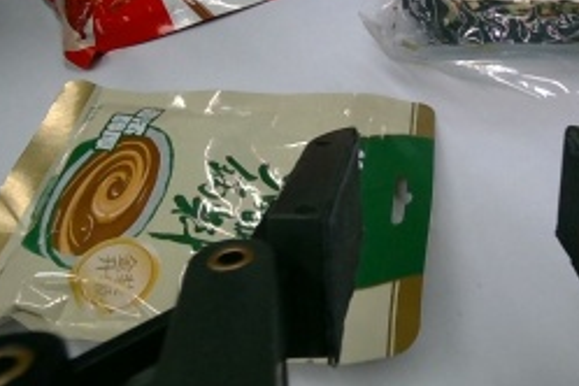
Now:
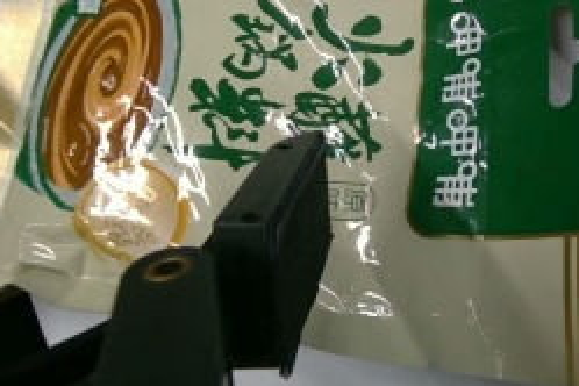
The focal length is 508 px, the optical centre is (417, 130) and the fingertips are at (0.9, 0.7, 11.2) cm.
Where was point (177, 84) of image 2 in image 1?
[165, 197]
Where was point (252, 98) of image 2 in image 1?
[214, 210]
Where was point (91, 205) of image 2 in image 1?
[86, 266]
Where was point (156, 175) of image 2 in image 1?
[139, 250]
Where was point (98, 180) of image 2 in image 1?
[95, 250]
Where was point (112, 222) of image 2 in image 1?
[99, 278]
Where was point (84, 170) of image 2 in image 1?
[85, 244]
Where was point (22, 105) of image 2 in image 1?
[34, 201]
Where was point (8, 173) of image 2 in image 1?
[13, 244]
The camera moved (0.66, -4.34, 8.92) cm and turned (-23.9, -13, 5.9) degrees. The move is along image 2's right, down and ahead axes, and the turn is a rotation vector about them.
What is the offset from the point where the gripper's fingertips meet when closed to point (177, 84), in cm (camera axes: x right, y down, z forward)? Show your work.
In image 1: (165, 197)
Lens distortion: small
Without the rotation = (165, 197) rotated by (23.9, 13, -5.9) degrees = (290, 2)
Shift in x = 290 - 177 = 113 px
Pixels from centre = 290 - 417 = -127 px
Depth = (focal length * move right - pixels from centre * move ahead) / shift = (508 * 0.66 - (-127) * 8.92) / 113 = (335.28 - (-1132.84)) / 113 = 1468.12 / 113 = 13.0 cm
Right of the camera = (x - centre x) * depth / focal length = (177 - 417) * 13.0 / 508 = -6.1 cm
Down from the camera = (y - centre y) * depth / focal length = (84 - 130) * 13.0 / 508 = -1.2 cm
Offset = (right, down, depth) - fingertips = (-6.1, -1.2, 13.0) - (0.9, 0.7, 11.2) = (-7.0, -1.9, 1.8) cm
Is that point where the fingertips would close? no
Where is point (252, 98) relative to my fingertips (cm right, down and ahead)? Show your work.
In image 1: (214, 210)
Lens distortion: small
Without the rotation = (214, 210) rotated by (23.9, 13, -5.9) degrees = (336, 10)
Shift in y = 10 - 98 = -88 px
Pixels from centre = 10 - 130 = -120 px
Depth = (focal length * move down - pixels from centre * move ahead) / shift = (508 * (-4.34) - (-120) * 8.92) / (-88) = (-2204.72 - (-1070.4)) / (-88) = -1134.32 / (-88) = 12.9 cm
Right of the camera = (x - centre x) * depth / focal length = (252 - 417) * 12.9 / 508 = -4.2 cm
Down from the camera = (y - centre y) * depth / focal length = (98 - 130) * 12.9 / 508 = -0.8 cm
Offset = (right, down, depth) - fingertips = (-4.2, -0.8, 12.9) - (0.9, 0.7, 11.2) = (-5.1, -1.5, 1.7) cm
Is that point where the fingertips would close? no
